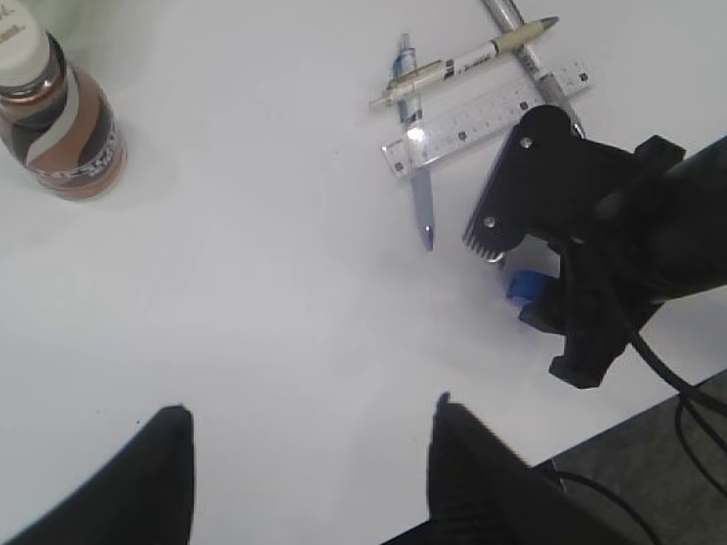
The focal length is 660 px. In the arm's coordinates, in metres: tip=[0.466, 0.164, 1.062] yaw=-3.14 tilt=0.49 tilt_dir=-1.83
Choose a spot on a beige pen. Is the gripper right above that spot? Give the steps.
Beige pen: at (410, 83)
Going straight down, the gripper lands at: (242, 378)
Error right in the image ≈ 0.106 m
Error up in the image ≈ 0.193 m
Image right, in the arm's axes = (cos(yaw), sin(yaw)) = (cos(-3.14), sin(-3.14)) = (-1.000, -0.002)
Image up, in the arm's axes = (-sin(yaw), cos(yaw)) = (0.002, -1.000)
Move = error right * image right + error up * image up = 0.106 * (-1.000, -0.002) + 0.193 * (0.002, -1.000) = (-0.106, -0.193) m
New position = tip + move = (0.466, 0.164) + (-0.106, -0.193) = (0.360, -0.029) m
Length of the move = sqrt((-0.106)^2 + (-0.193)^2) = 0.220 m
Lined up (within 0.02 m)? 0.220 >= 0.02, so no
